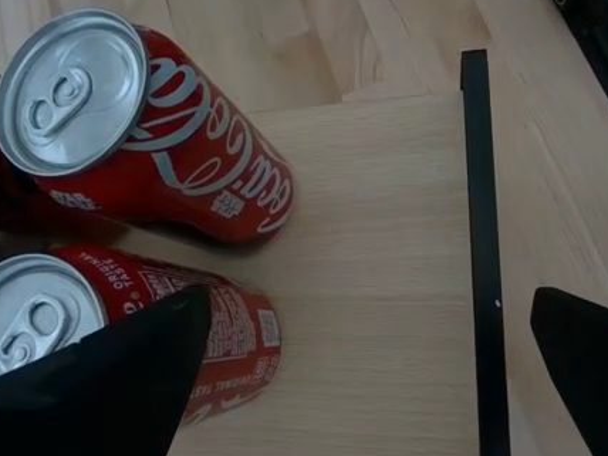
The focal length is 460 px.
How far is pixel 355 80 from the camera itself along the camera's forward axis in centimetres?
41.1

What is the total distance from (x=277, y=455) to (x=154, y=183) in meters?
0.147

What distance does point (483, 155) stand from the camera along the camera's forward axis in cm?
18.7

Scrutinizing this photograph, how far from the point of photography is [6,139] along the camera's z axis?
0.141 m

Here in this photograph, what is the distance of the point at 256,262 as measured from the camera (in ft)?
0.797

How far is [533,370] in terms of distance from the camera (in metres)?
0.320

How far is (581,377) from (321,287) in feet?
0.497

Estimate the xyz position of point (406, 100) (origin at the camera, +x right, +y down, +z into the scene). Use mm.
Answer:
(54, -67, 237)

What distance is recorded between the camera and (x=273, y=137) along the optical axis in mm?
256

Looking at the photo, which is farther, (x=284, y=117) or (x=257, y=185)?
(x=284, y=117)

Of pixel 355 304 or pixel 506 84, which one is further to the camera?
pixel 506 84

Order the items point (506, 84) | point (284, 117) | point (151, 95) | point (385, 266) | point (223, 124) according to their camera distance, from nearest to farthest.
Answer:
point (151, 95) → point (223, 124) → point (385, 266) → point (284, 117) → point (506, 84)

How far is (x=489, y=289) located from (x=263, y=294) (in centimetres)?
10.9

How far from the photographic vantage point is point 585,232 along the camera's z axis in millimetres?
329

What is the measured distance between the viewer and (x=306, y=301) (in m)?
0.231

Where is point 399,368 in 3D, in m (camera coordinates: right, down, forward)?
(0.045, 0.065, 0.210)

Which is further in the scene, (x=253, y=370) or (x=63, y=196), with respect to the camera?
(x=253, y=370)

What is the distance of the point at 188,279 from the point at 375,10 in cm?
35.4

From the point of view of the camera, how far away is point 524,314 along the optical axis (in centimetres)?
33.0

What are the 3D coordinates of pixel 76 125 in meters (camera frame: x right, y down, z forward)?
(-0.065, -0.030, 0.136)

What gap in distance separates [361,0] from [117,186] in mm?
369

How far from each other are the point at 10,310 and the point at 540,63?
395 millimetres

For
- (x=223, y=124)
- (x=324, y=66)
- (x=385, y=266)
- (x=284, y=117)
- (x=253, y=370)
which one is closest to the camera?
(x=223, y=124)
